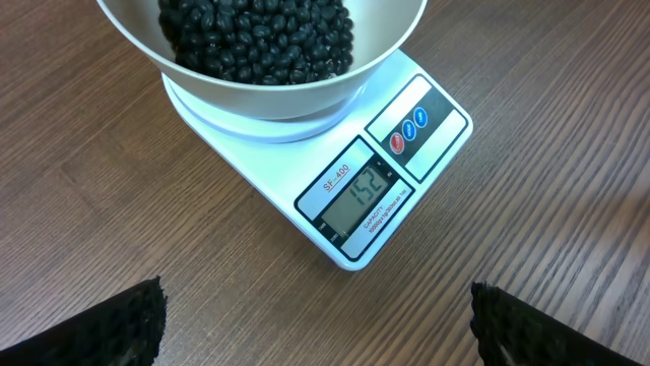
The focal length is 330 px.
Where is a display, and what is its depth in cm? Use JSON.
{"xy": [360, 196], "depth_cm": 22.1}
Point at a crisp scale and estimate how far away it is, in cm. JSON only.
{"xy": [346, 164], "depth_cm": 22.3}
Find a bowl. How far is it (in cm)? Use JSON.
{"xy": [384, 18], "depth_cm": 20.6}
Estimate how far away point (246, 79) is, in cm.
19.8
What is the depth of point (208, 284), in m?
0.213
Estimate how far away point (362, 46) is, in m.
0.221
